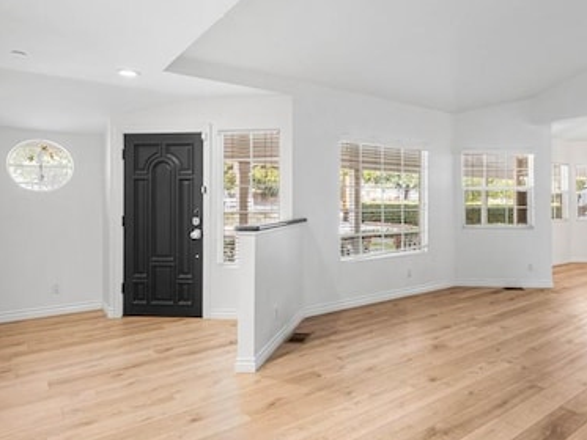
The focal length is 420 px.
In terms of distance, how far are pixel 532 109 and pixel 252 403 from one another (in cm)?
537

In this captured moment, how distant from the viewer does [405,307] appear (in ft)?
16.7

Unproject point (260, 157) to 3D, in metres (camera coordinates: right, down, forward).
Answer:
(-0.33, -0.72, 4.95)

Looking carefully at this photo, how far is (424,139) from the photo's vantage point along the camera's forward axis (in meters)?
5.69

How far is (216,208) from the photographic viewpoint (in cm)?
509

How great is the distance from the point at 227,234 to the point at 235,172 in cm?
73

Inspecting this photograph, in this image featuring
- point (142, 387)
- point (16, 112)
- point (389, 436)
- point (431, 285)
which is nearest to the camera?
point (389, 436)

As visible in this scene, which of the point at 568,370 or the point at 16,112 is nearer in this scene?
the point at 568,370

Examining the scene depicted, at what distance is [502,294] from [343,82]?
351 centimetres

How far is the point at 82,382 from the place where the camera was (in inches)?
139

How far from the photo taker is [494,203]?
590cm

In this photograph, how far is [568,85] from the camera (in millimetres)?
5038

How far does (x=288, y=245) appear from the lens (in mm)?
4360

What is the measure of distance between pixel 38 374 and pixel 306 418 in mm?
2272

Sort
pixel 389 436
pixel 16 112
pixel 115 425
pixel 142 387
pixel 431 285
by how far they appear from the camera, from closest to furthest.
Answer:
1. pixel 389 436
2. pixel 115 425
3. pixel 142 387
4. pixel 16 112
5. pixel 431 285

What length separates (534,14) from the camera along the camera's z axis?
3.51 m

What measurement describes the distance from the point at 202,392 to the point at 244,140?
2.77m

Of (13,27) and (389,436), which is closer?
(389,436)

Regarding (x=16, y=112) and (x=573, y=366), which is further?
(x=16, y=112)

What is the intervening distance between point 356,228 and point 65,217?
11.6 feet

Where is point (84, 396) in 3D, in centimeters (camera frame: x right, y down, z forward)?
(-136, 118, 327)

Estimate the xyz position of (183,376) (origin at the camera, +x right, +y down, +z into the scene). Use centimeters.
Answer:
(-78, 117, 350)

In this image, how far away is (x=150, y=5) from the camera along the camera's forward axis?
271 centimetres
